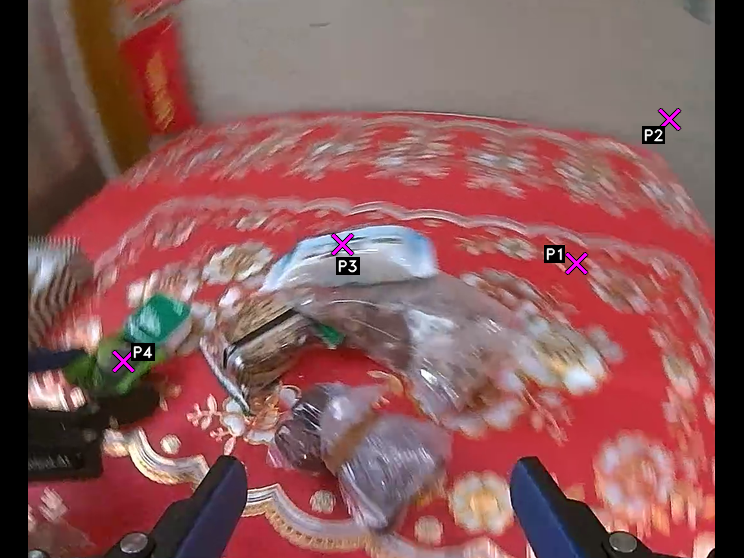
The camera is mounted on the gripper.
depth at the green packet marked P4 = 21 centimeters.
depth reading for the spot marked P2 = 44 centimeters.
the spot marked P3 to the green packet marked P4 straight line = 15 centimeters.
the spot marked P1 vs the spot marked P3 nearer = The spot marked P3.
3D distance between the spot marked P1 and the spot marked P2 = 40 centimeters.
